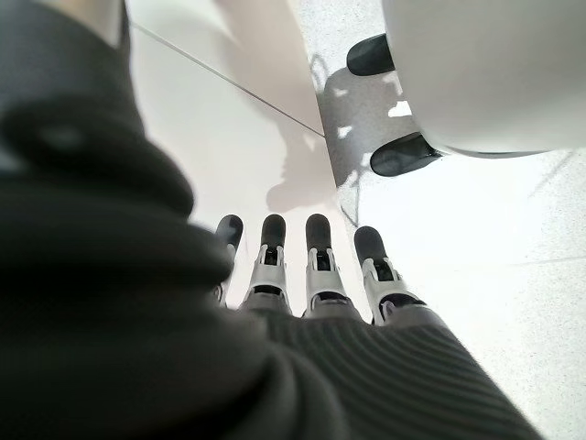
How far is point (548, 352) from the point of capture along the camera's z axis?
45.1 cm

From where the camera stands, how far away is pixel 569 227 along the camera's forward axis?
1.396ft

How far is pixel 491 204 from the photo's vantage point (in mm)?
470

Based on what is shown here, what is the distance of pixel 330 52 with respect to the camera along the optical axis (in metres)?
0.55

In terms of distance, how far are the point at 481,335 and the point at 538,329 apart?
0.279 feet

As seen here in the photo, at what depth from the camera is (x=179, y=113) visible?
184mm

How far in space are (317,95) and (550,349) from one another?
619 mm

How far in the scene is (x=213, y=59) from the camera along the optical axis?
23.5cm

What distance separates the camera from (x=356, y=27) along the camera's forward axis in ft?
1.72

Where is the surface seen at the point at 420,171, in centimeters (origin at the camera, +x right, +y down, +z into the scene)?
(28.2, -9.3, 51.2)

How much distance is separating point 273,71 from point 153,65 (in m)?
0.23

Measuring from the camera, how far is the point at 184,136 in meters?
0.18

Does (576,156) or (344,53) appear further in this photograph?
(344,53)

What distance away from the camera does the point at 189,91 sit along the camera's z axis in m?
0.20

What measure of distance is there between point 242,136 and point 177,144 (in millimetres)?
92

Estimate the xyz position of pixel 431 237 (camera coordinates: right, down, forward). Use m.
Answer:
(0.306, 0.030, 0.517)

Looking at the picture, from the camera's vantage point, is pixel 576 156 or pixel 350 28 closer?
pixel 576 156

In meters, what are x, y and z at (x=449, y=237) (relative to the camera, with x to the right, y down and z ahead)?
(0.330, 0.030, 0.504)

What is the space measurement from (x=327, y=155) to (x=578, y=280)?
17.90 inches

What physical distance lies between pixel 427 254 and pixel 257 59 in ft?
1.48
